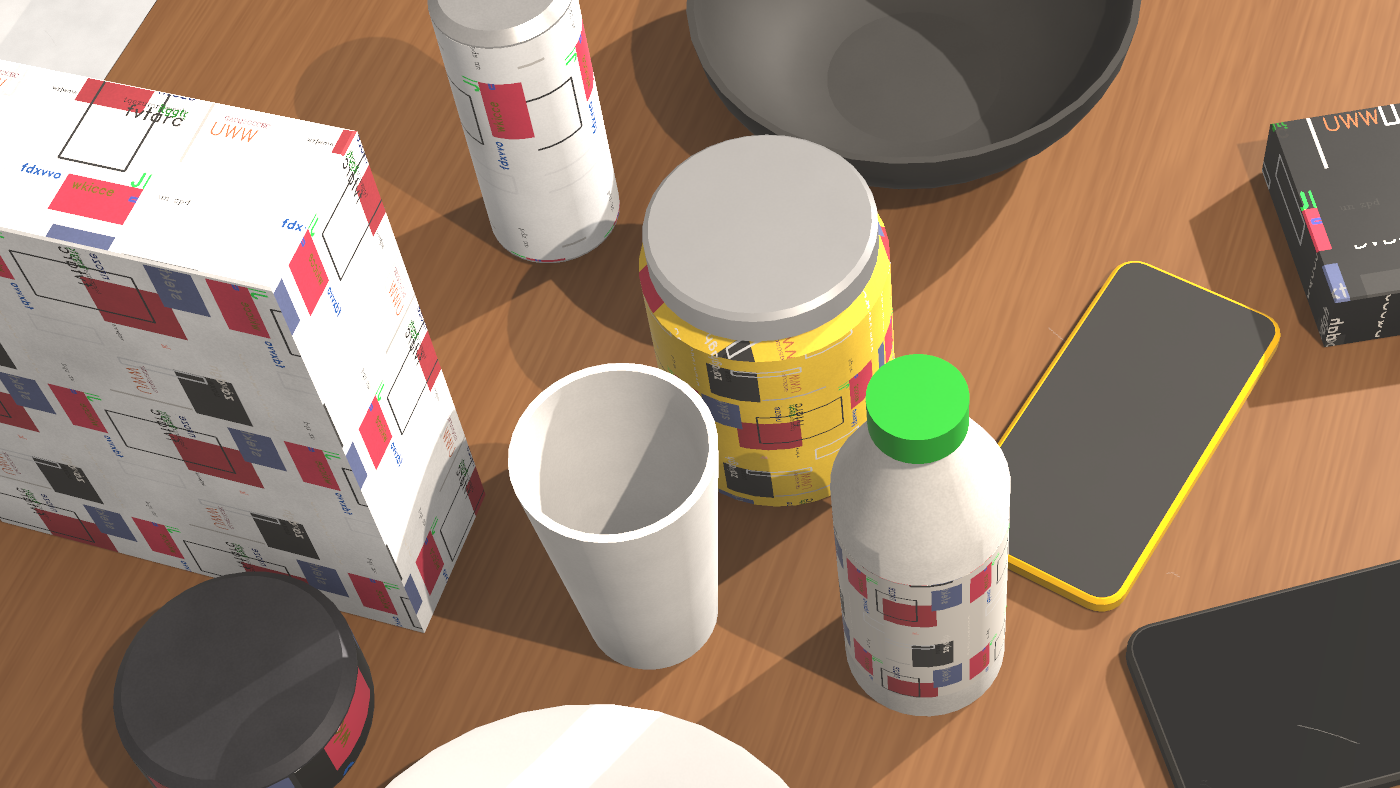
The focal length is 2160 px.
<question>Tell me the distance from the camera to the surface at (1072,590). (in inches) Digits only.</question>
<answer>29.7</answer>
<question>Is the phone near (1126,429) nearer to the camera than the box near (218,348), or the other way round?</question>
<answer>box</answer>
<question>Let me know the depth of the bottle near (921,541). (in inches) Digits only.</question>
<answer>25.5</answer>
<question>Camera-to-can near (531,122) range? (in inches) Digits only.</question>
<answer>31.2</answer>
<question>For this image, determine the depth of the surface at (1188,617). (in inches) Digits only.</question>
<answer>29.3</answer>
